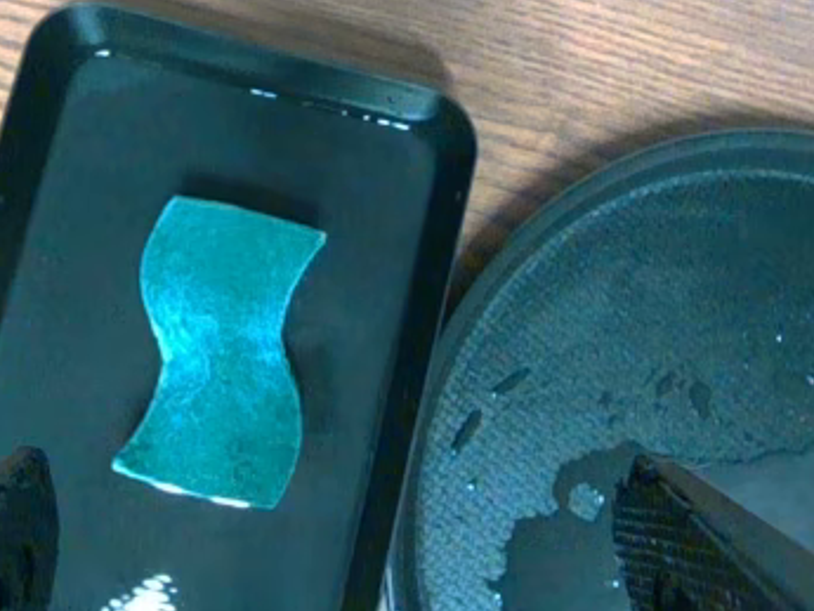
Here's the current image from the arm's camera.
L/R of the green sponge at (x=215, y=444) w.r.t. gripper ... Left
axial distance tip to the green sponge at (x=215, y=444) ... 161mm
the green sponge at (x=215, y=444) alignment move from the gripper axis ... Left 47mm / down 139mm
